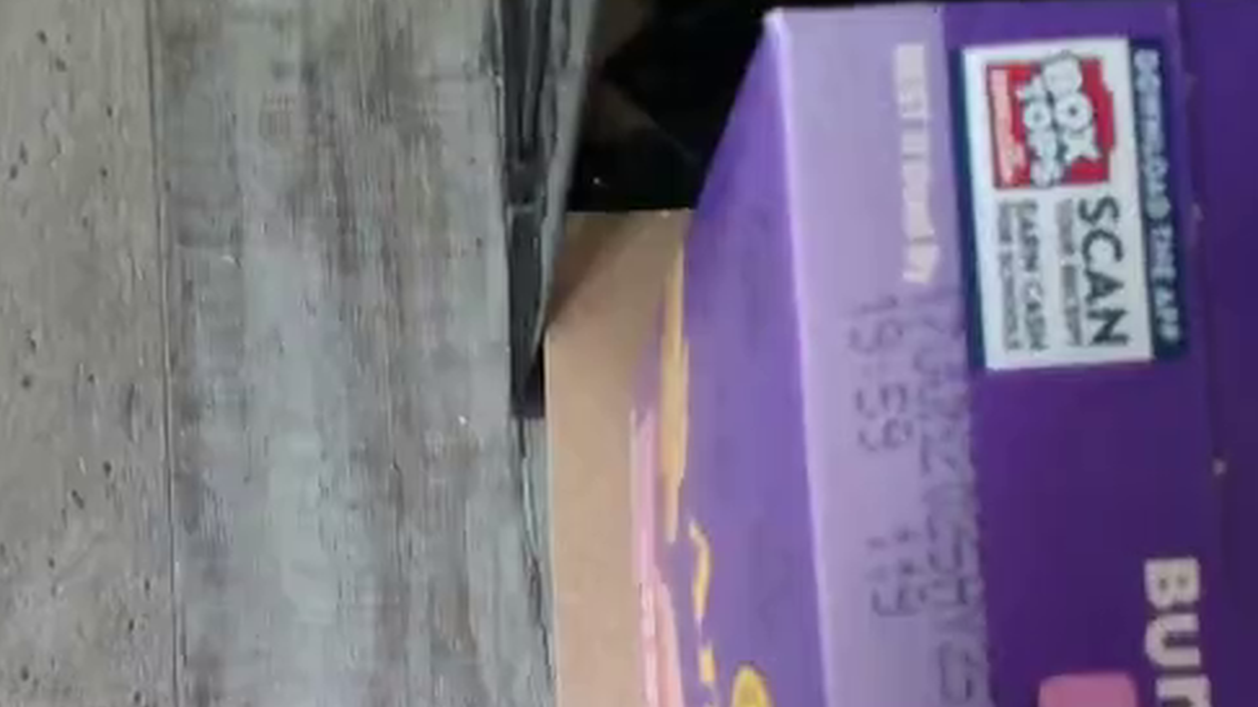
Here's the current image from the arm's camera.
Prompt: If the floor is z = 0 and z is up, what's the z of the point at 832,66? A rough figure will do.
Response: It's 275 millimeters up.

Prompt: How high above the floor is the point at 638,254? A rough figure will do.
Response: Its height is 76 millimeters.

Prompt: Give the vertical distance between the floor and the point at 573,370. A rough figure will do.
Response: Its height is 74 millimeters.

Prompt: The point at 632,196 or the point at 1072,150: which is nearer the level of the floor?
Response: The point at 632,196 is lower.

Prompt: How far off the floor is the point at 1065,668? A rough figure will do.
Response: Its height is 276 millimeters.

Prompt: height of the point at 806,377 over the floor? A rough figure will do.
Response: Its height is 274 millimeters.

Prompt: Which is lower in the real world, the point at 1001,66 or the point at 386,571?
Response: The point at 386,571 is lower.

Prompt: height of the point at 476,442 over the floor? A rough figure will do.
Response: Its height is 0 millimeters.

